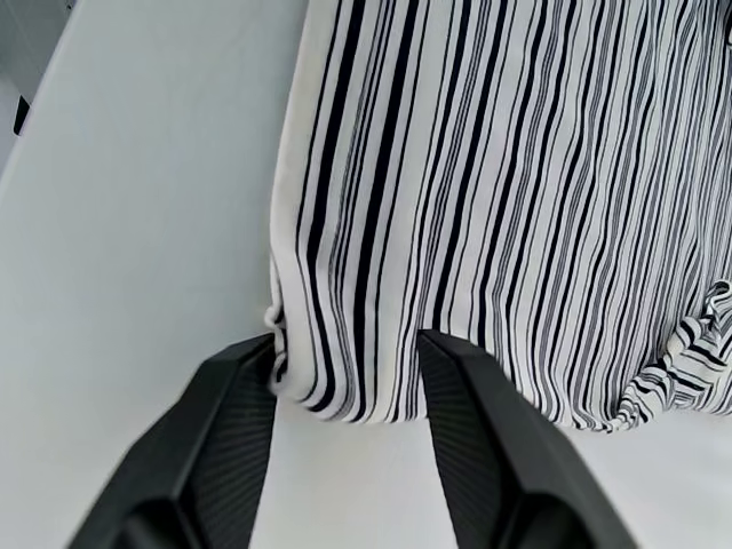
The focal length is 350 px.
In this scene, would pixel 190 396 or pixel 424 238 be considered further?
pixel 424 238

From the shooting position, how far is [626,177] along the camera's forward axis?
0.163 metres

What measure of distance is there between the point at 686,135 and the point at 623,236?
6.2cm

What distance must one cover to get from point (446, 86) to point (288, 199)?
0.215 feet

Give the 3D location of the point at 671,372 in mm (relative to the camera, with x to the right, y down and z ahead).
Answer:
(187, 44, 210)

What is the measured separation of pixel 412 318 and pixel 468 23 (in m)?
0.100

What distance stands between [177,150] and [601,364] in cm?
21.1

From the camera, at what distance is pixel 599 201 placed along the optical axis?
0.519 ft

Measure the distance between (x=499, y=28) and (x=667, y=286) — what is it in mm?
162

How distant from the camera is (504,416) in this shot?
0.201ft

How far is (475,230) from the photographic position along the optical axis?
13.5 cm

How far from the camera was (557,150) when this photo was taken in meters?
0.142

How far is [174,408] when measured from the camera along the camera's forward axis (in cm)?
6.3

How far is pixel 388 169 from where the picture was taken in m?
0.111

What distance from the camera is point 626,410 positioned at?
20.1cm

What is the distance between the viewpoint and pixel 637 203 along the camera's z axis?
16.9cm

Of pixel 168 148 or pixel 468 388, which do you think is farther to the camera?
pixel 168 148

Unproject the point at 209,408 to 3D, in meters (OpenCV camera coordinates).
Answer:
(-0.028, 0.020, 0.063)

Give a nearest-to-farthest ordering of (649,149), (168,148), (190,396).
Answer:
(190,396)
(168,148)
(649,149)

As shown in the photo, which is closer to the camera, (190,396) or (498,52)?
(190,396)

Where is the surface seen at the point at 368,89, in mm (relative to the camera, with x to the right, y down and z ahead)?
(1, -61, 101)

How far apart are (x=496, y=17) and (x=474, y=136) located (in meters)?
0.040

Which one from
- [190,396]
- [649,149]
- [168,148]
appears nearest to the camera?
[190,396]
